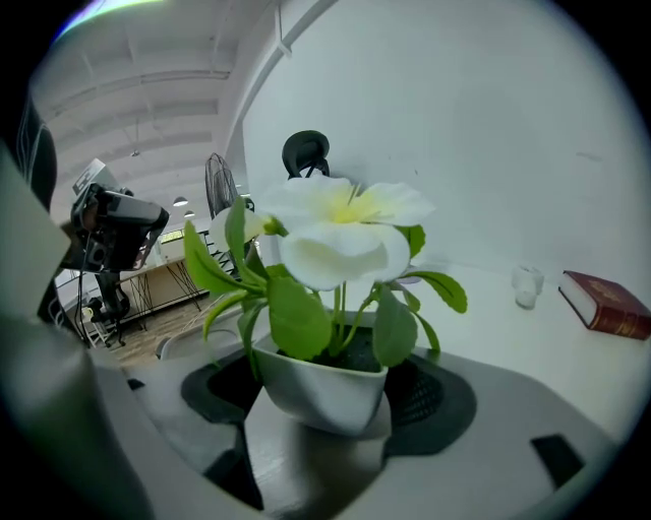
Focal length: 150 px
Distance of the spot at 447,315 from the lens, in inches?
7.3
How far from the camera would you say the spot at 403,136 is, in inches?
13.2
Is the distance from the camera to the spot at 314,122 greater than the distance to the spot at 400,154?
Yes.
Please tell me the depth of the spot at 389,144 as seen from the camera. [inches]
14.7
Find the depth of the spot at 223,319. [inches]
8.0
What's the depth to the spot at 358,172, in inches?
19.1
